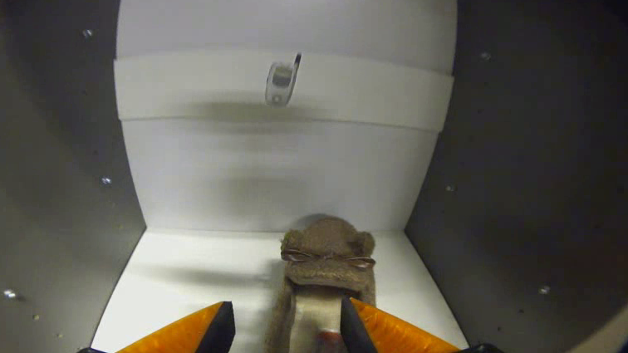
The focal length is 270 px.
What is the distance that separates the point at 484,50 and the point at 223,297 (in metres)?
0.359

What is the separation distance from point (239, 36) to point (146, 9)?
0.333 ft

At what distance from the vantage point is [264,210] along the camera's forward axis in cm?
30.4

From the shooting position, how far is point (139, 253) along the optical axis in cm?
25.1

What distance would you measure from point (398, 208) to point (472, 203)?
0.115 metres

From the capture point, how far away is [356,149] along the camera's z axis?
10.83 inches

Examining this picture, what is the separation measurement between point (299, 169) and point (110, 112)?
206 millimetres

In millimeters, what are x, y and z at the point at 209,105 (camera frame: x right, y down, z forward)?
(-94, -77, 231)

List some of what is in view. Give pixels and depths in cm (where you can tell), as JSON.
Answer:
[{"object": "small metal fitting", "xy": [280, 82], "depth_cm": 23.0}, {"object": "white shoe cabinet", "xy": [285, 165], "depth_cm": 27.5}, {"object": "cabinet floor", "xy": [185, 273], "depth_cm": 24.0}, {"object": "brown fuzzy slipper", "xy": [322, 315]}]

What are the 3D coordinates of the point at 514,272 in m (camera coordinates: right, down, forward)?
(0.158, 0.080, 0.155)

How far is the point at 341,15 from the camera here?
203 millimetres

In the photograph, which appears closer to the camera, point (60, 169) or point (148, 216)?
point (60, 169)

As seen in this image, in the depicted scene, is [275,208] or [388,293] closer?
[388,293]

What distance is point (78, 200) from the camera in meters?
0.161

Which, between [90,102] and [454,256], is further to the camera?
[454,256]

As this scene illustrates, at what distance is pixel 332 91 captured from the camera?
9.44 inches

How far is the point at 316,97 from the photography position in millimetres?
241

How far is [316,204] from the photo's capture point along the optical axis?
12.07 inches
